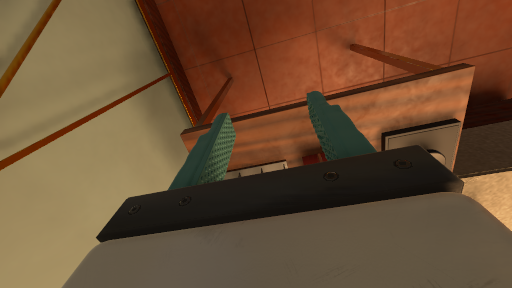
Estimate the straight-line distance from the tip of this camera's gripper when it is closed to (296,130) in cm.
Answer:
46.0

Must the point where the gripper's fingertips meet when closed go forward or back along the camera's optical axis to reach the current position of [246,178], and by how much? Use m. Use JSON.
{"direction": "back", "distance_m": 0.106}

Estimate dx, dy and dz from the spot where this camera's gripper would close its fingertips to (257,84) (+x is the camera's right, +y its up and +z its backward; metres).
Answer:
(-0.002, 0.356, -1.182)

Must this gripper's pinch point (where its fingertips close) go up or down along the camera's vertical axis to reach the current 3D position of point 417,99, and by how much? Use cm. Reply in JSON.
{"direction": "up", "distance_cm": 9.4}

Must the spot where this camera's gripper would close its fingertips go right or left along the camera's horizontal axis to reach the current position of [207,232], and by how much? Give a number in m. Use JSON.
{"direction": "left", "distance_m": 0.025}

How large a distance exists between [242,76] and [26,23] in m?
0.94

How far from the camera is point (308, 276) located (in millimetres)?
43

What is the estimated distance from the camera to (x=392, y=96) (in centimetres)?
56.7

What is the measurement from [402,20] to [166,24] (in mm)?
1304

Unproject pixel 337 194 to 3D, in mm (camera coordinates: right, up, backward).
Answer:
(23, -14, -60)

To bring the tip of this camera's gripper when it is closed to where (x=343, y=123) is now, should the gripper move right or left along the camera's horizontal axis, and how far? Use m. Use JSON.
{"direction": "right", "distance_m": 0.035}

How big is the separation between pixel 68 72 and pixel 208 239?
875 mm

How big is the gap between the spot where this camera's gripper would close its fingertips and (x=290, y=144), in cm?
48.2

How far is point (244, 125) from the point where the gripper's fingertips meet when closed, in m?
0.45

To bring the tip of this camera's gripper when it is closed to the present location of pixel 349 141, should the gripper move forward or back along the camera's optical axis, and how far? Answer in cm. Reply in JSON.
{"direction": "back", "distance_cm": 8.6}

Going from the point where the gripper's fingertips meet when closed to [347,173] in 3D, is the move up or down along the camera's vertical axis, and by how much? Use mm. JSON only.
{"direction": "down", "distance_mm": 33}

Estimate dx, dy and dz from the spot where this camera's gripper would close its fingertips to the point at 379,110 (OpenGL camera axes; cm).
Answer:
(32.8, 6.8, -40.4)

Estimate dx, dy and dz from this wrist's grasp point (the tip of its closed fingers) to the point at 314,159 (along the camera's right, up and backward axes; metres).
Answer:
(0.165, -0.071, -0.461)

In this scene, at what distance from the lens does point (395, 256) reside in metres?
0.04

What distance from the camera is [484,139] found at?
1.03 meters
